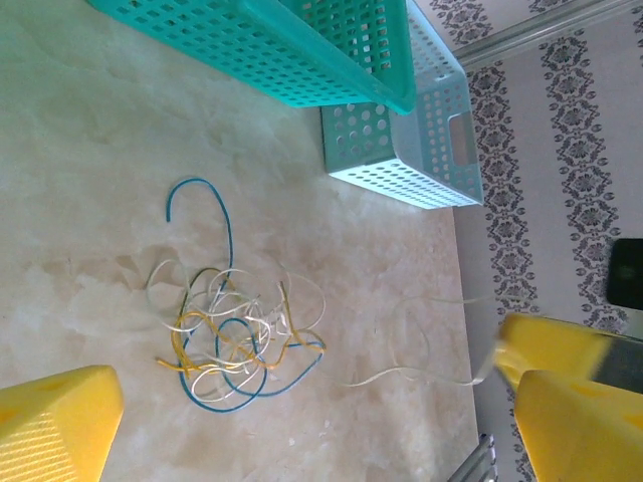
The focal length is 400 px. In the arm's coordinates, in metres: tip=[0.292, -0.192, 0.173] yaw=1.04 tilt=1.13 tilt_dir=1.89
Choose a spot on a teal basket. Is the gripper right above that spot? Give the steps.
Teal basket: pixel (308, 52)
Spot straight below the gripper: (41, 373)
Gap right in the image ≈ 0.059 m
Gap up in the image ≈ 0.168 m
Image right, in the arm's axes = (cos(yaw), sin(yaw)) = (cos(1.04), sin(1.04)) = (0.506, 0.862)
Image up, in the arm's axes = (-sin(yaw), cos(yaw)) = (-0.862, 0.506)
Move = gap right · image right + gap up · image up = 0.059 · (0.506, 0.862) + 0.168 · (-0.862, 0.506) = (-0.115, 0.136) m
Target = tip + move = (0.292, -0.192) + (-0.115, 0.136) = (0.177, -0.056) m
Distance to move = √((-0.115)² + 0.136²) = 0.178 m
Lined up (within 0.02 m)? 0.178 ≥ 0.02, so no
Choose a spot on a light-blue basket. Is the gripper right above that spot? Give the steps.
Light-blue basket: pixel (405, 170)
Spot straight below the gripper: (41, 373)
Gap right in the image ≈ 0.245 m
Gap up in the image ≈ 0.182 m
Image right, in the arm's axes = (cos(yaw), sin(yaw)) = (cos(1.04), sin(1.04)) = (0.506, 0.862)
Image up, in the arm's axes = (-sin(yaw), cos(yaw)) = (-0.862, 0.506)
Move = gap right · image right + gap up · image up = 0.245 · (0.506, 0.862) + 0.182 · (-0.862, 0.506) = (-0.033, 0.303) m
Target = tip + move = (0.292, -0.192) + (-0.033, 0.303) = (0.259, 0.111) m
Distance to move = √((-0.033)² + 0.303²) = 0.305 m
Lined up (within 0.02 m)? 0.305 ≥ 0.02, so no
